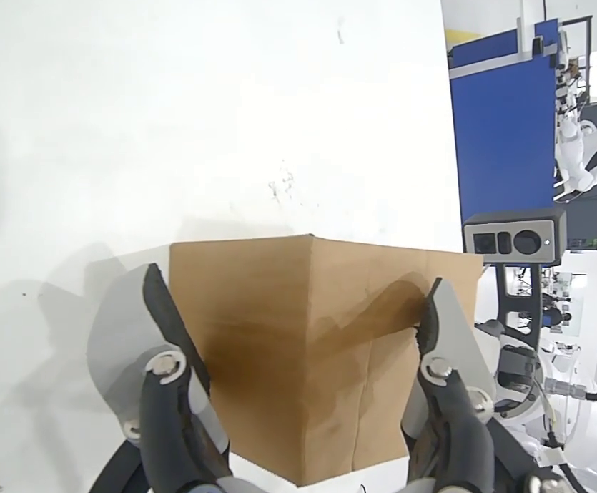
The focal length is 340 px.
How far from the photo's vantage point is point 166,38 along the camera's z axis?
6.22 inches

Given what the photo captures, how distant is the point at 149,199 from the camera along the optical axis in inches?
5.86

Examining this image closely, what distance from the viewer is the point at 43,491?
0.365 ft

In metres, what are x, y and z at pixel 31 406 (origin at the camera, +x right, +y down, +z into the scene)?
(-0.090, 0.053, 0.112)

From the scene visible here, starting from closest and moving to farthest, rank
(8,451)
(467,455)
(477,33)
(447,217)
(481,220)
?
(467,455), (8,451), (481,220), (447,217), (477,33)

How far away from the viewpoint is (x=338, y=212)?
26.5 centimetres

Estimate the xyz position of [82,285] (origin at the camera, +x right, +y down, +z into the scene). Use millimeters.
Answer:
(-78, 14, 127)

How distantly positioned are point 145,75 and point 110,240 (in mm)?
69

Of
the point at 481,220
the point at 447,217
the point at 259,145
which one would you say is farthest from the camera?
the point at 447,217

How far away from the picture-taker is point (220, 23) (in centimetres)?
18.1

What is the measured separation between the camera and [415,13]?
1.279ft

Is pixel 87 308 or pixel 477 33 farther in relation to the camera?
pixel 477 33

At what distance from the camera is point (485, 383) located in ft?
0.271

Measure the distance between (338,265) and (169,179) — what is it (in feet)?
0.309

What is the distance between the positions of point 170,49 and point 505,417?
32.3 centimetres

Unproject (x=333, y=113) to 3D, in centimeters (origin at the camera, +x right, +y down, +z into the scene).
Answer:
(2.6, -9.7, 26.0)

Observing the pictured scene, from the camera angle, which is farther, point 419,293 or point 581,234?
point 581,234

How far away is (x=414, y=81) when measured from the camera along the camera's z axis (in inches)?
15.24

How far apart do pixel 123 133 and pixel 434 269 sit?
5.16 inches

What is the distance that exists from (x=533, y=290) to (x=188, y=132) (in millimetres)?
258

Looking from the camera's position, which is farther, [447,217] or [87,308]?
[447,217]

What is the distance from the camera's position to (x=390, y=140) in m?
0.339

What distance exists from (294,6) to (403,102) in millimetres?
176
